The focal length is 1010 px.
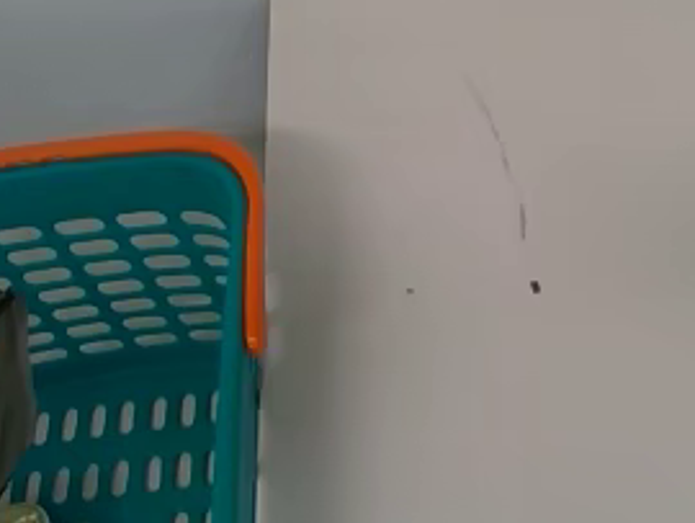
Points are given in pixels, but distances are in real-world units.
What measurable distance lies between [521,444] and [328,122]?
0.655ft

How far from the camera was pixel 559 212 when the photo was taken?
472 mm

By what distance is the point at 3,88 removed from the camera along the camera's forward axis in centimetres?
66.9

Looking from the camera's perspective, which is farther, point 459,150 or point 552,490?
point 459,150

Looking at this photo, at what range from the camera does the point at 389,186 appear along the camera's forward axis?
49.9cm

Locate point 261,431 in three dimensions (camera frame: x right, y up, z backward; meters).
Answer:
(-0.036, -0.074, -0.451)

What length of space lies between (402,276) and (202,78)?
256 mm

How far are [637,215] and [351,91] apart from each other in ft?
0.546

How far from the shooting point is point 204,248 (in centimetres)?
53.8

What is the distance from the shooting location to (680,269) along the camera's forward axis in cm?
44.5

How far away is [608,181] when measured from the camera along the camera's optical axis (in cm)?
47.5

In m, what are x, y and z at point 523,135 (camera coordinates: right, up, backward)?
(0.089, 0.063, -0.497)

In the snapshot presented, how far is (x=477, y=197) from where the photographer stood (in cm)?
48.5

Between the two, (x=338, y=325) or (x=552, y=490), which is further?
(x=338, y=325)

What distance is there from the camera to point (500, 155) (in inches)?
19.44

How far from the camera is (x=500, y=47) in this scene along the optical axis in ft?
1.726

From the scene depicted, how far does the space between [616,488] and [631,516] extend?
0.013 meters

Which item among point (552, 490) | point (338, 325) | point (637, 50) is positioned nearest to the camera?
point (552, 490)

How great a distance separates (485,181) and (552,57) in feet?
0.274

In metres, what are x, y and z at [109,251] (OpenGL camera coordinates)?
(-0.124, 0.006, -0.548)

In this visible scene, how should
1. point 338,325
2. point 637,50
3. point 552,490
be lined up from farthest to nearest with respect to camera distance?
point 637,50 > point 338,325 > point 552,490

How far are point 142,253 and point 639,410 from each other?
274 mm
